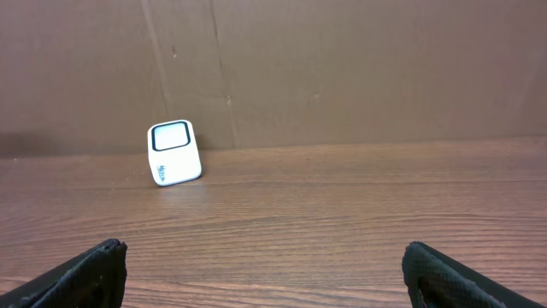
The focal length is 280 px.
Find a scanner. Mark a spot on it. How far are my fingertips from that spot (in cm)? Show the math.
Where the fingertips would meet: pixel (270, 254), depth ~ 9.5 cm
Scanner: pixel (175, 153), depth ~ 51.4 cm
Forward = object depth - fingertip depth = 51.4 - 9.5 = 41.9 cm
Right of the fingertips ~ -17.7 cm
Down from the fingertips ~ -3.4 cm
Total distance = sqrt(forward**2 + right**2 + down**2) = sqrt(41.9**2 + (-17.7)**2 + (-3.4)**2) = 45.6 cm
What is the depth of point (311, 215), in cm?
40.5
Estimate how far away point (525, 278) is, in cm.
27.8
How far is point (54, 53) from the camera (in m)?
0.620
